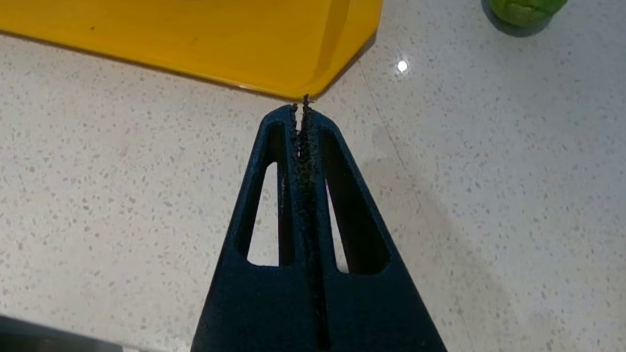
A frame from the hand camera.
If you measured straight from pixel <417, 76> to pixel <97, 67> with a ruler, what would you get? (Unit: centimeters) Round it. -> 25
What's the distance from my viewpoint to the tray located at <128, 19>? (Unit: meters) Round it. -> 0.36
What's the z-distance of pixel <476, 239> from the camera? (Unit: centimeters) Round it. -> 35
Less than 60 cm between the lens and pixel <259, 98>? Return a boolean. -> true
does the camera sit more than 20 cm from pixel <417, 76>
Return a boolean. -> true
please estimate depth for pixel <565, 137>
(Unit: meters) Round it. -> 0.39
